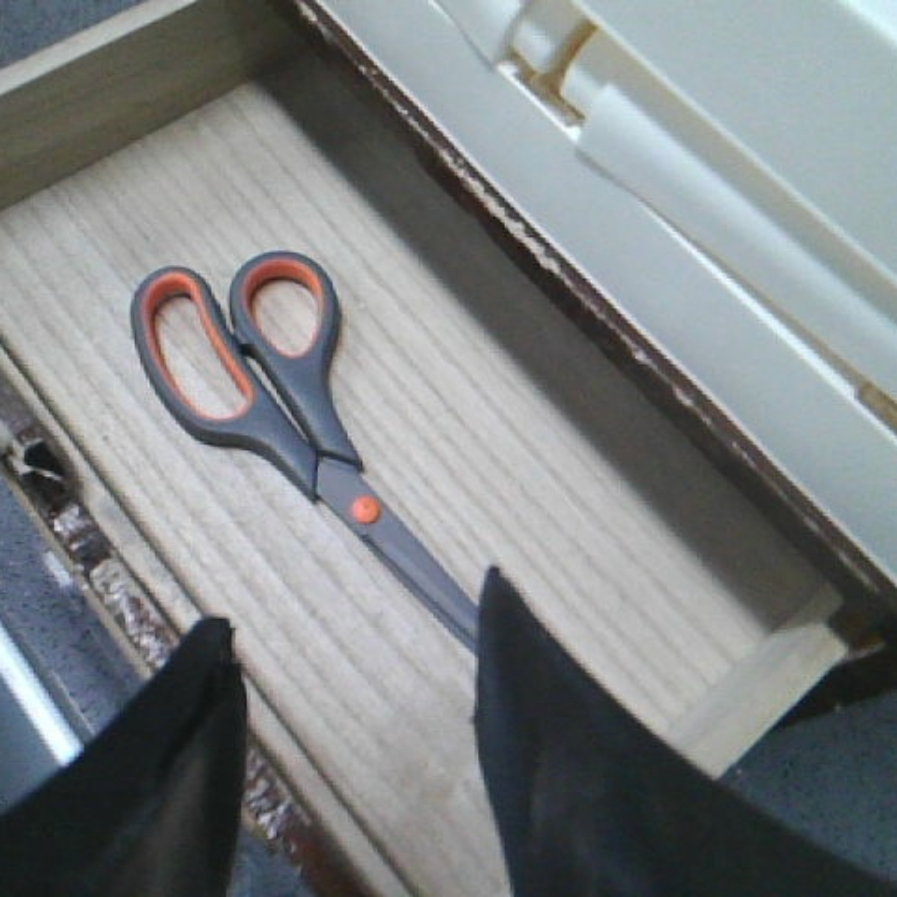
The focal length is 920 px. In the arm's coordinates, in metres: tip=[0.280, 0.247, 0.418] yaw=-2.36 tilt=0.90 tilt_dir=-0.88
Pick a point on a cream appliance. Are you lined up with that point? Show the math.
Cream appliance: pixel (726, 225)
Spot straight below the gripper: (316, 820)
Error right in the picture ≈ 0.094 m
Error up in the picture ≈ 0.124 m
Picture right, in the arm's axes = (cos(yaw), sin(yaw)) = (cos(-2.36), sin(-2.36)) = (-0.710, -0.704)
Picture up, in the arm's axes = (-sin(yaw), cos(yaw)) = (0.704, -0.710)
Move = error right × picture right + error up × picture up = 0.094 × (-0.710, -0.704) + 0.124 × (0.704, -0.710) = (0.021, -0.154) m
Goal = tip + move = (0.280, 0.247) + (0.021, -0.154) = (0.301, 0.093) m
Distance to move = √(0.021² + (-0.154)²) = 0.155 m
Lined up (within 0.02 m)? 0.155 ≥ 0.02, so no
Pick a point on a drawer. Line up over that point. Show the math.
Drawer: pixel (56, 111)
Spot straight below the gripper: (316, 820)
Error right in the picture ≈ -0.097 m
Error up in the picture ≈ 0.243 m
Picture right, in the arm's axes = (cos(yaw), sin(yaw)) = (cos(-2.36), sin(-2.36)) = (-0.710, -0.704)
Picture up, in the arm's axes = (-sin(yaw), cos(yaw)) = (0.704, -0.710)
Move = error right × picture right + error up × picture up = -0.097 × (-0.710, -0.704) + 0.243 × (0.704, -0.710) = (0.240, -0.104) m
Goal = tip + move = (0.280, 0.247) + (0.240, -0.104) = (0.520, 0.143) m
Distance to move = √(0.240² + (-0.104)²) = 0.262 m
Already lined up (within 0.02 m)? 0.262 ≥ 0.02, so no
